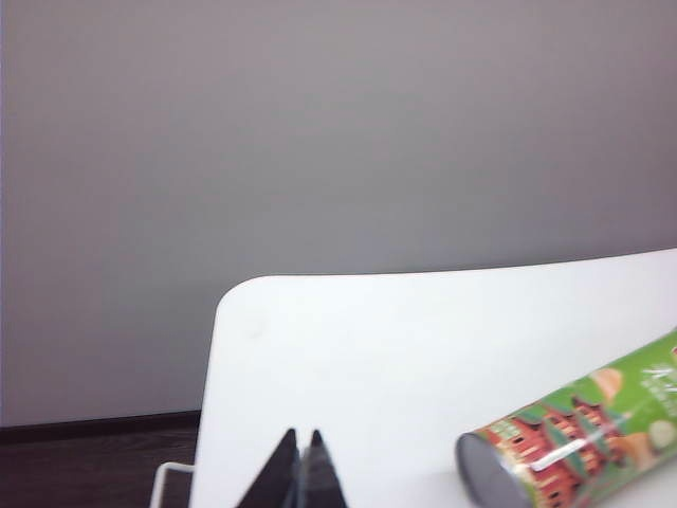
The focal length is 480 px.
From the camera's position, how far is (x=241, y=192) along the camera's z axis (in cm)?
78.9

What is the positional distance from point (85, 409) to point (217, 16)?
2.952 feet

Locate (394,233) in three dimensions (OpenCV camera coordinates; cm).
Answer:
(8.4, -4.0, 86.8)

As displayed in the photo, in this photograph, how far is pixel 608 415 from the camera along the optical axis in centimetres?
27.6

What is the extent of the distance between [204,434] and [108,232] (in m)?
0.582

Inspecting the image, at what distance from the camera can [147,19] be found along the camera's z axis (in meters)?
0.627

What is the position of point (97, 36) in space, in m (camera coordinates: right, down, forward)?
(-0.328, -0.287, 0.633)

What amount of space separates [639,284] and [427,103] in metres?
0.398

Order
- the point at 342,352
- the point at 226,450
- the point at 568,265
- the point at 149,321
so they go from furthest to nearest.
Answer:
the point at 149,321 → the point at 568,265 → the point at 342,352 → the point at 226,450

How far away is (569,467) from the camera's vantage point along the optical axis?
0.841 feet

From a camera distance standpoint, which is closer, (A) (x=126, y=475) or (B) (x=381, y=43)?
(B) (x=381, y=43)

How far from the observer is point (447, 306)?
45.6 centimetres

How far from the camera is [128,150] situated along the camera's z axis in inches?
28.75

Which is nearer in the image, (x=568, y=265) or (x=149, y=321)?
(x=568, y=265)

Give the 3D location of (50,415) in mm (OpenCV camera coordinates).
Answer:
(-669, 361, 1085)

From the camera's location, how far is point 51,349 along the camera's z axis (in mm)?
967

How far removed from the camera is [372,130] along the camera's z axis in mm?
747

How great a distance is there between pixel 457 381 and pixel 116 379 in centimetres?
89.3

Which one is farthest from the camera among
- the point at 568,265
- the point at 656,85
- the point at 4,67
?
the point at 656,85

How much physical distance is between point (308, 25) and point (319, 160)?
19.7 cm

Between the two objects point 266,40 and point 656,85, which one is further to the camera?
point 656,85

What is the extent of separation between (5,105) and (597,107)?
2.878 ft

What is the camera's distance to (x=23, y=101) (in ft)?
2.206
